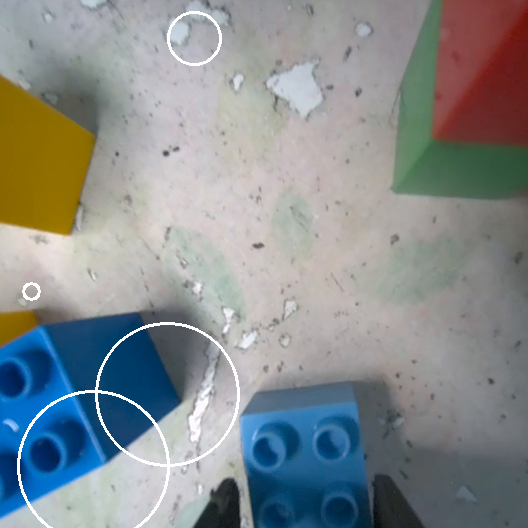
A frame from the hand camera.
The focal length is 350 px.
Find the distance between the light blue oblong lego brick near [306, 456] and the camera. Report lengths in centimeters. Depth: 8.7 cm.
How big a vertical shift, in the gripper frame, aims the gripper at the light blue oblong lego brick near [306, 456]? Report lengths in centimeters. Just 1.6 cm up.
